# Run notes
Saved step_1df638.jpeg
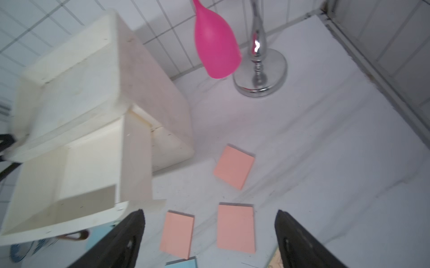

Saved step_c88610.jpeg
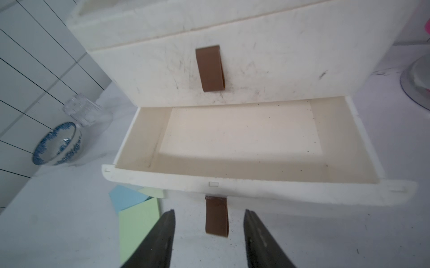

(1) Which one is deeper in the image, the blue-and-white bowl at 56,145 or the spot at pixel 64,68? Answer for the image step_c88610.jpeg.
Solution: The spot at pixel 64,68.
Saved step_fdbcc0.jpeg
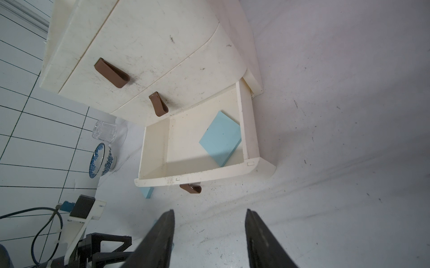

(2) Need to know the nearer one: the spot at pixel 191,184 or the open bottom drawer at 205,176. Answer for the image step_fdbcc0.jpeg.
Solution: The open bottom drawer at 205,176.
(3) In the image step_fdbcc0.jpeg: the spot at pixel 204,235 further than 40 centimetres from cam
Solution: Nope.
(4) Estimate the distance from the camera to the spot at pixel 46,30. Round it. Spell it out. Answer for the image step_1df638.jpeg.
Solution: Thirty-nine centimetres.
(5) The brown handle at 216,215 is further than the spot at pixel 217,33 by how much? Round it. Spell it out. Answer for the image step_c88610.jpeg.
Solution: Two centimetres.
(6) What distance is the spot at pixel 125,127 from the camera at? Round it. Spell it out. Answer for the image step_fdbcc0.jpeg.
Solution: Sixty centimetres.
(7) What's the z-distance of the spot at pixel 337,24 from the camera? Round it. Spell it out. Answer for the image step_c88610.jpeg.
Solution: Ten centimetres.
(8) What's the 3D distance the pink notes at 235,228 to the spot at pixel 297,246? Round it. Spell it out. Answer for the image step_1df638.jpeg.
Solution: Twenty-eight centimetres.
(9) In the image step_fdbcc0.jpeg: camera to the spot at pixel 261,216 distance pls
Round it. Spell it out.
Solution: Twenty-two centimetres.
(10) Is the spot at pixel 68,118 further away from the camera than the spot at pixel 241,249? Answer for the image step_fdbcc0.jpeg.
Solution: Yep.
